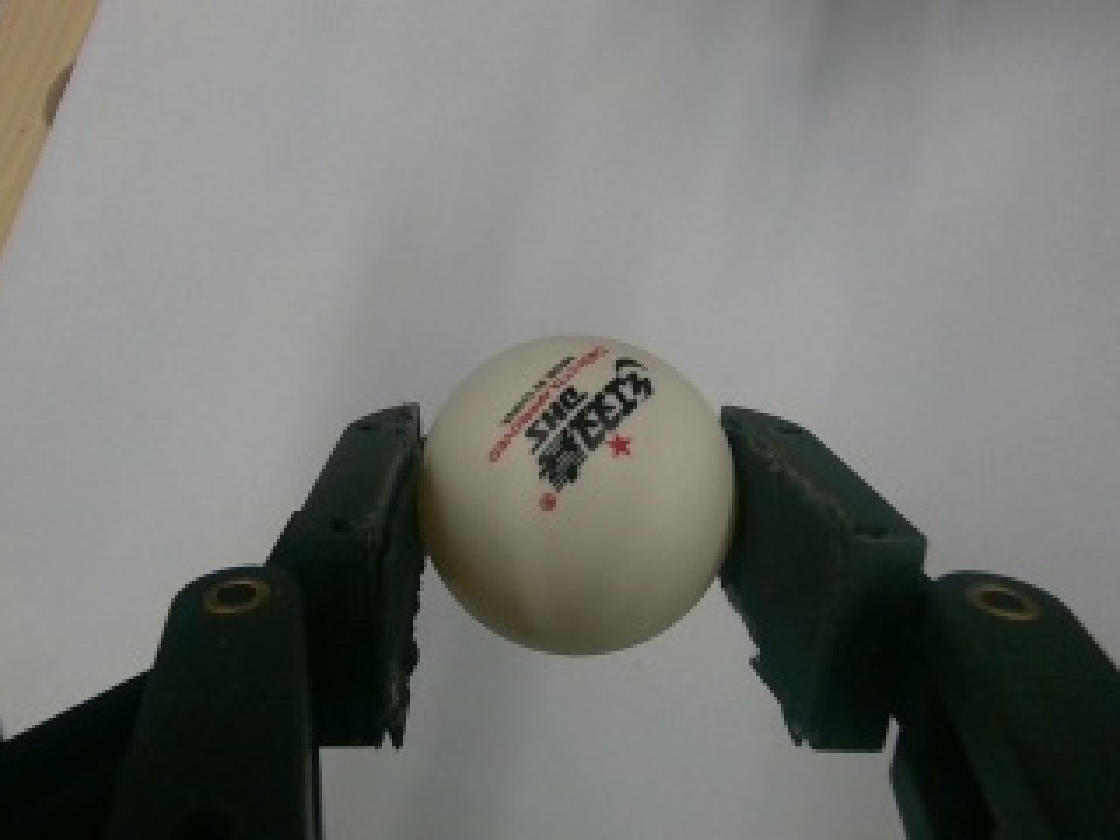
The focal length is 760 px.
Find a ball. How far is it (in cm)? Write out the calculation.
Location: (575, 491)
Opposite edges: (577, 337), (577, 652)
Apparent size = 652 - 337 = 315 px
True size ≈ 3.4 cm
Depth = focal length * true size / apparent size = 760 * 3.4 / 315 = 8.2 cm
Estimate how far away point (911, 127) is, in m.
0.28
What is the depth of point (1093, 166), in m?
0.26
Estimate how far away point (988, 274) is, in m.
0.26
